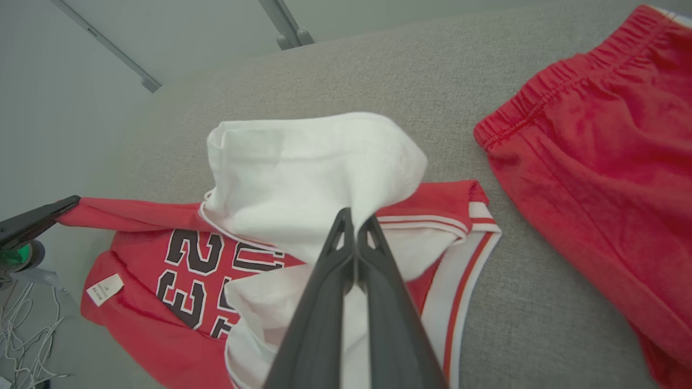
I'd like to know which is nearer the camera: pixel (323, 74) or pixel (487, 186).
The closer one is pixel (487, 186).

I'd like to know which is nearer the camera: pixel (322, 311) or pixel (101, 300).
The closer one is pixel (322, 311).

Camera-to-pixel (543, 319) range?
Maybe 4.8 inches.

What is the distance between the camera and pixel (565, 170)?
Pixel (565, 170) sits about 4.6 inches away.

